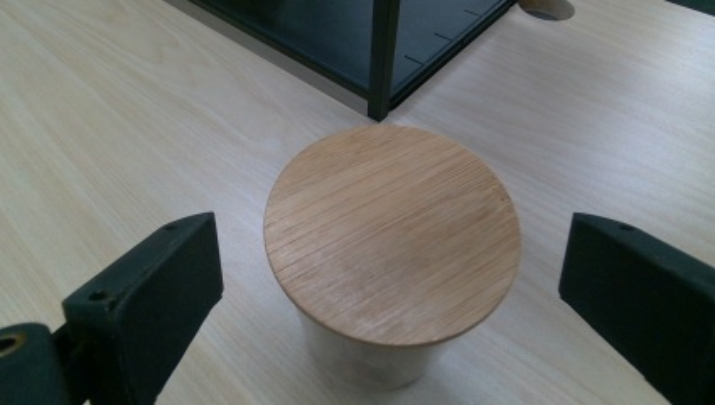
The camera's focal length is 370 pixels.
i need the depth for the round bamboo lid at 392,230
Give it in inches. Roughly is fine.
It's about 4 inches away.
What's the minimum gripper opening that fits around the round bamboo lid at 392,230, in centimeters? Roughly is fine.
7 centimeters or so.
